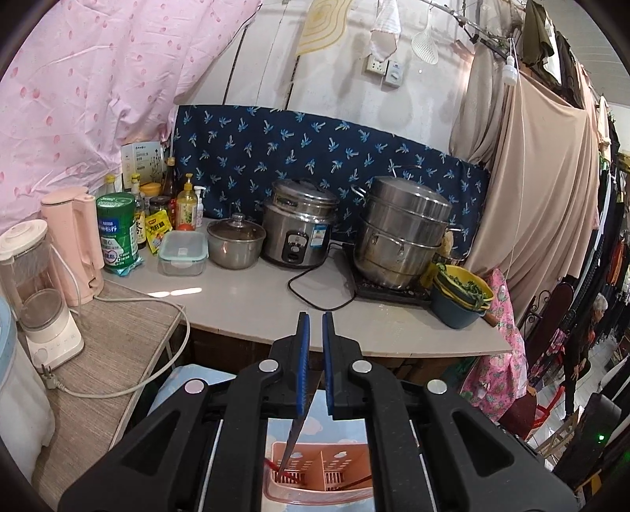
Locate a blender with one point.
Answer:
(39, 287)

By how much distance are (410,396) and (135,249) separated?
0.729m

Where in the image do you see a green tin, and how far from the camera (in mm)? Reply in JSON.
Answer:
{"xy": [116, 228], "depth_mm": 457}

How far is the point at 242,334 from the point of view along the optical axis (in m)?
0.493

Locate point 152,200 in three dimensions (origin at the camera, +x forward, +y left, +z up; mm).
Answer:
(668, 552, 187)

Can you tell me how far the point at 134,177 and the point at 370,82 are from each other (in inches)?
39.41

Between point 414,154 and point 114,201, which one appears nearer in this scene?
point 114,201

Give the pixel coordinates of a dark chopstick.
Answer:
[293,440]

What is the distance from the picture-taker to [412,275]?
72.3cm

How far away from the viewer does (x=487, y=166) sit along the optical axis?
90.2 centimetres

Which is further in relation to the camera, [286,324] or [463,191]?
[463,191]

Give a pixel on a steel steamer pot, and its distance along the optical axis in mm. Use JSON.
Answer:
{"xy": [401, 232], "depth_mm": 654}

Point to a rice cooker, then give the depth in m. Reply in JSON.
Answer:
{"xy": [299, 228], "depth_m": 0.723}

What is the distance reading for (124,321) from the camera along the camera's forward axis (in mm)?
369

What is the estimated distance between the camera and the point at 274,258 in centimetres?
77.4

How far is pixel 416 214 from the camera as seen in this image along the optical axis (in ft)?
2.032

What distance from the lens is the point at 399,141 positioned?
0.867 m

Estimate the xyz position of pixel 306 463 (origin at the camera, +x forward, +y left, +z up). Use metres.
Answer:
(0.238, 0.013, -0.282)

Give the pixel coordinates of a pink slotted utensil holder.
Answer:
[319,473]

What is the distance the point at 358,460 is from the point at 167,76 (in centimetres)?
111.1

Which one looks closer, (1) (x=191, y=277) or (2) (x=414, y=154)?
(1) (x=191, y=277)

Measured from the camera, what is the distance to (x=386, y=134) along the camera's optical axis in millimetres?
855

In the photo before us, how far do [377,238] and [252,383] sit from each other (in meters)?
0.664
